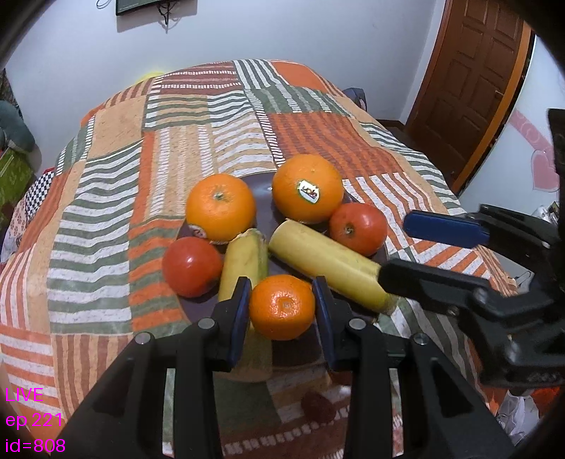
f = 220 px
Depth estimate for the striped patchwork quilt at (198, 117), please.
32.4 centimetres

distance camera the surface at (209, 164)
27.7 centimetres

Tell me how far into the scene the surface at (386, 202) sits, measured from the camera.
24.3 centimetres

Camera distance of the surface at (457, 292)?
6.4 centimetres

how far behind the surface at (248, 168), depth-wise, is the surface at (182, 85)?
9.3 centimetres

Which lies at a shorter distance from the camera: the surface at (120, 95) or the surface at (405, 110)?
The surface at (120, 95)

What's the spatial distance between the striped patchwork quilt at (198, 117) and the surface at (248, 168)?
17.6 centimetres

